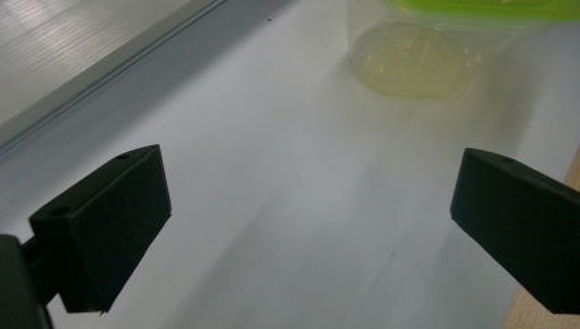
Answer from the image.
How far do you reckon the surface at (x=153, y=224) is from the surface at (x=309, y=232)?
Around 6.7 cm.
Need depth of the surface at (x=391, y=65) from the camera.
Around 18.2 cm.
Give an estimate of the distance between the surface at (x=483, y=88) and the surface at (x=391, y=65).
Around 5.3 cm.
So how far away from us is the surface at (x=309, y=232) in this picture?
Around 13.0 cm.
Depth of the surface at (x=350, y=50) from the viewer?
Around 19.1 cm.
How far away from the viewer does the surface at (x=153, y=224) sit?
Around 8.5 cm.
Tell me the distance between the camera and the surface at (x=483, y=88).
Around 17.0 cm.
